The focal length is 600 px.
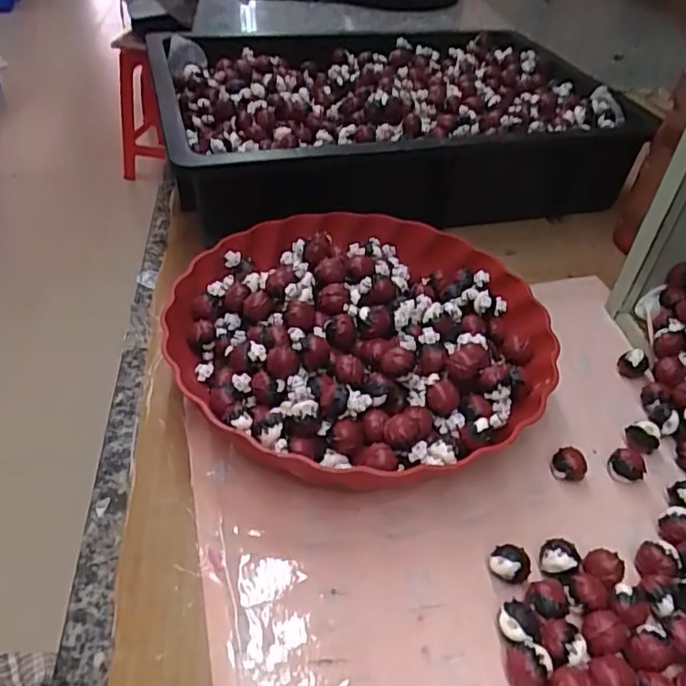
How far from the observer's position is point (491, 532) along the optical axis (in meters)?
0.333

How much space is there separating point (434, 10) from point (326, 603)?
1.592m

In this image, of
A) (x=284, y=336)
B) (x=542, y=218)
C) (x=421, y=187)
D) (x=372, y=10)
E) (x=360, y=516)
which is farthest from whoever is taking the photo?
(x=372, y=10)

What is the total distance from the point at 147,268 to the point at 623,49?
3.602 feet

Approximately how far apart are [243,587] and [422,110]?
1.624 ft

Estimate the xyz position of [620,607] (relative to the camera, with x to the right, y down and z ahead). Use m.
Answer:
(0.134, 0.128, 0.290)

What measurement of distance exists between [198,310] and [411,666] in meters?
0.245

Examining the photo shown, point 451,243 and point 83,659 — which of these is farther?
point 451,243

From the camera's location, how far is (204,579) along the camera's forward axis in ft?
0.990

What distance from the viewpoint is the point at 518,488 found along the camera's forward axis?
358 mm

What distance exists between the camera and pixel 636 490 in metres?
0.362

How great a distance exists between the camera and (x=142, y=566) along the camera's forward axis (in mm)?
302

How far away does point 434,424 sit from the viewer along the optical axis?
0.356m

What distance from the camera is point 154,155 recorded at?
231.7 centimetres

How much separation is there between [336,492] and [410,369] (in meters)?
0.081

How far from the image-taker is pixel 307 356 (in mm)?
358

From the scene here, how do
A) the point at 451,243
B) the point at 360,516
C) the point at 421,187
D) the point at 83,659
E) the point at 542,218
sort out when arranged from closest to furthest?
1. the point at 83,659
2. the point at 360,516
3. the point at 451,243
4. the point at 421,187
5. the point at 542,218

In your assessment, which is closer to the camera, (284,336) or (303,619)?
(303,619)

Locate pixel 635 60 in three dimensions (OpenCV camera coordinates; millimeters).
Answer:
(568, -548, 1168)

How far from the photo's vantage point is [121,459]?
0.360 m

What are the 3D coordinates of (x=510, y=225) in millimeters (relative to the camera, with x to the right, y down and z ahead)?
(167, -117, 599)

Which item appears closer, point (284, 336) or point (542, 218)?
point (284, 336)

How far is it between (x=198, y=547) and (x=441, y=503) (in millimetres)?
136
